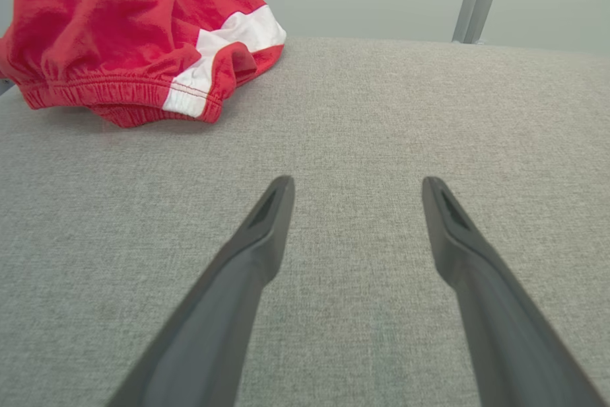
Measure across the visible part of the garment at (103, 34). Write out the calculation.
True size ≈ 19.1 cm
Endpoints: (5, 34), (285, 34)
Size in pixels = 285 - 5 = 280 px
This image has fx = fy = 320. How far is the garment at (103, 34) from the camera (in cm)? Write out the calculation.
Depth = focal length × true size / size in pixels = 320 × 19.1 / 280 = 21.8 cm
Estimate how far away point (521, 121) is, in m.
0.247
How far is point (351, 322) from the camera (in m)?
0.140
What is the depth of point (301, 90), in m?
0.258
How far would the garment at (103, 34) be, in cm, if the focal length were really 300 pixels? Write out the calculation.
Depth = focal length × true size / size in pixels = 300 × 19.1 / 280 = 20.5 cm
